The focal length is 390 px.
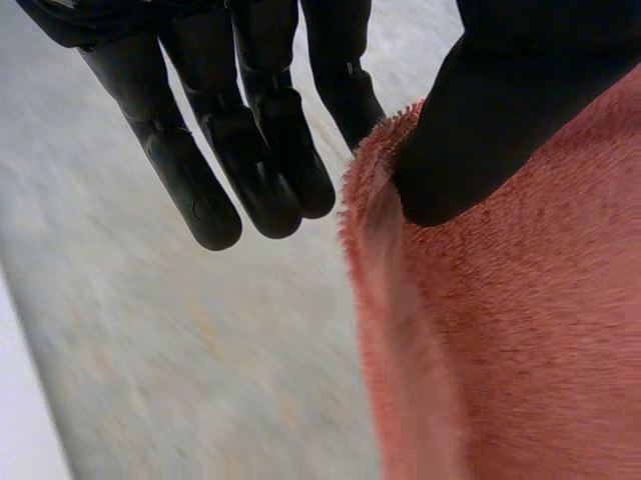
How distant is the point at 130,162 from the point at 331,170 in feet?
1.139

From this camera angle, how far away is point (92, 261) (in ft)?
1.950

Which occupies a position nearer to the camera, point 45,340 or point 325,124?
point 45,340

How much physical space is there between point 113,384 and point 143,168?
0.347m

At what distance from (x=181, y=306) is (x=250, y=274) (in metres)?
0.110

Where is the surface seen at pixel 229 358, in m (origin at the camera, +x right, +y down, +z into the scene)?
(-0.128, 0.162, 0.550)

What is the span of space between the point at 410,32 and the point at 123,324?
81.5 cm

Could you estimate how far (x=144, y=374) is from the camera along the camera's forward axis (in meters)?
0.535

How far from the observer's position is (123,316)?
0.564m

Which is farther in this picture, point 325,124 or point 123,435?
point 325,124

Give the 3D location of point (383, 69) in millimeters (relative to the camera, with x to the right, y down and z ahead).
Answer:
(129, -365, 821)

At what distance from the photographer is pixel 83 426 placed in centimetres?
50.5

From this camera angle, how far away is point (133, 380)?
53.1cm

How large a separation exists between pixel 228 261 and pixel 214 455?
267 mm

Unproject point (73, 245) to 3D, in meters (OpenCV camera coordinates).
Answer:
(-0.383, 0.003, 0.604)

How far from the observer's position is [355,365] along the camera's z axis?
1.825 feet

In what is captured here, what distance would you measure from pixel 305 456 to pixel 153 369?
0.777 feet

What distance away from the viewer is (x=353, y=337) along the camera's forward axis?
1.874 feet

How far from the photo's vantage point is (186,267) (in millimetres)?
599

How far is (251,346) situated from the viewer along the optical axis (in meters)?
0.558

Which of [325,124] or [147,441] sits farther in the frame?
[325,124]
